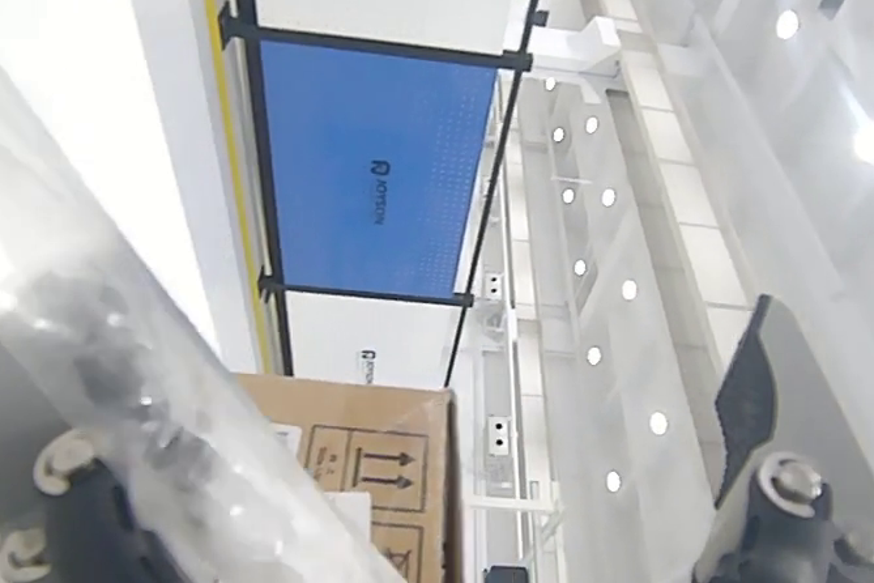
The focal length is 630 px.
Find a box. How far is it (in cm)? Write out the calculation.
Position in the image: (391, 443)
Opposite edges: (354, 492), (453, 401)
Apparent size = √((453 − 354)² + (492 − 401)²) = 134 px
Real size ≈ 5.7 cm
Depth = focal length × real size ÷ apparent size = 630 × 5.7 ÷ 134 = 26.8 cm
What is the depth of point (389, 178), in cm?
283.0
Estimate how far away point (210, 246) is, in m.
2.52
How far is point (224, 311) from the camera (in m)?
2.80
